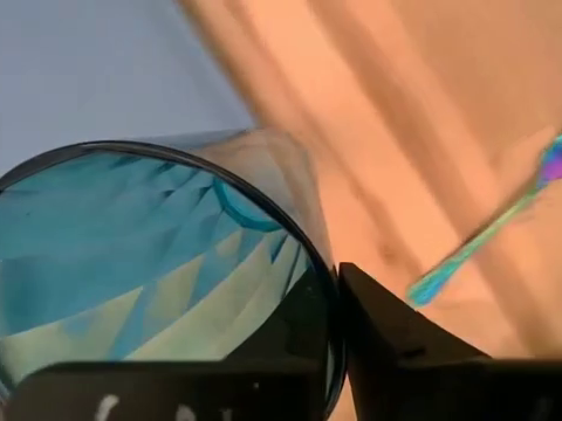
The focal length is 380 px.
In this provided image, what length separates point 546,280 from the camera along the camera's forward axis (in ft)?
0.884

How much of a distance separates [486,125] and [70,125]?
0.340 metres

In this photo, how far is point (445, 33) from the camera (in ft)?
0.802

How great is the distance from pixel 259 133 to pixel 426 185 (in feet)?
0.438

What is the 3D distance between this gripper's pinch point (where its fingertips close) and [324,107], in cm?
19.8

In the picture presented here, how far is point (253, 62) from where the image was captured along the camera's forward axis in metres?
0.287

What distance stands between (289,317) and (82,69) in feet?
1.098

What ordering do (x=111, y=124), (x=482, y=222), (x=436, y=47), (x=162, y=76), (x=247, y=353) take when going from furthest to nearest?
(x=111, y=124) > (x=162, y=76) > (x=482, y=222) > (x=436, y=47) > (x=247, y=353)

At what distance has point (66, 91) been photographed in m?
0.337

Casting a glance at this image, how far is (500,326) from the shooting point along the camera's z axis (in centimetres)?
28.9

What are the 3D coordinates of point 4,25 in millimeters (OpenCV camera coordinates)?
(-231, -155, 332)

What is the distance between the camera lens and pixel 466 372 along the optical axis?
0.039m

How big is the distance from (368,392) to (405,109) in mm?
226

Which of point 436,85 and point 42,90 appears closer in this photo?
point 436,85

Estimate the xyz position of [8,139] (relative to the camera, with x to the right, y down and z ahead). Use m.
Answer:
(-0.254, -0.066, 0.369)

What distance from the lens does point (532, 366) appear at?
33 millimetres

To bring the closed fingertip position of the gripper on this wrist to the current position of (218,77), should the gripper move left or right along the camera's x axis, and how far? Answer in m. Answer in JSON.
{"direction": "left", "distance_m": 0.063}

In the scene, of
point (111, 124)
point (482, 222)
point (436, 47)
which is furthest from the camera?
point (111, 124)

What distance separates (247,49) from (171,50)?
0.062 meters

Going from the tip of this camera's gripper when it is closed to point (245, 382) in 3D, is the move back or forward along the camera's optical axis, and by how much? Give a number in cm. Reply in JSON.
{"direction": "back", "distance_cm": 7.3}

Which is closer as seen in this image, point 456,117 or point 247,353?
point 247,353

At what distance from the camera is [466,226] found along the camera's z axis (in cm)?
27.5

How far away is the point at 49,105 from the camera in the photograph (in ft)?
1.132

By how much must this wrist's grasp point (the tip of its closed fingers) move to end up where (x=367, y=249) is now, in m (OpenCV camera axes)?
(0.053, 0.012, 0.195)

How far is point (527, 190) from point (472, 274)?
0.074 metres

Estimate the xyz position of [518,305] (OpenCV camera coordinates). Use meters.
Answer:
(0.184, 0.074, 0.281)
